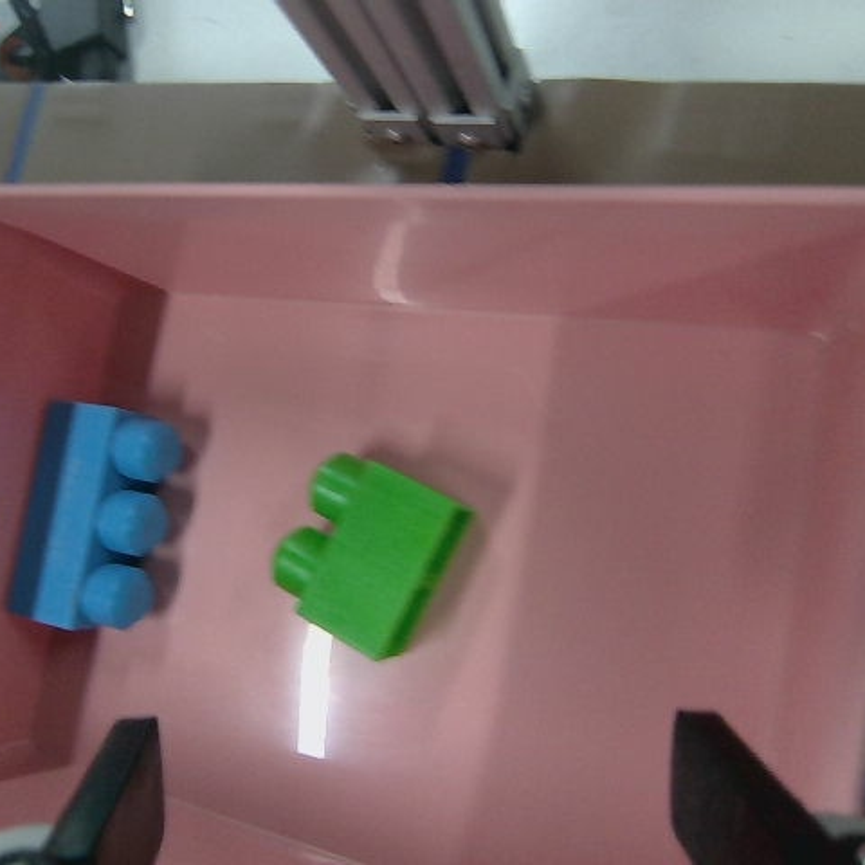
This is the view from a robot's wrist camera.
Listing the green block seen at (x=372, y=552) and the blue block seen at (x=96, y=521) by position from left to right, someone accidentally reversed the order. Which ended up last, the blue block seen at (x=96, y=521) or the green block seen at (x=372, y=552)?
The blue block.
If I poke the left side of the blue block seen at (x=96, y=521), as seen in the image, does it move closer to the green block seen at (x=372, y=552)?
Yes.
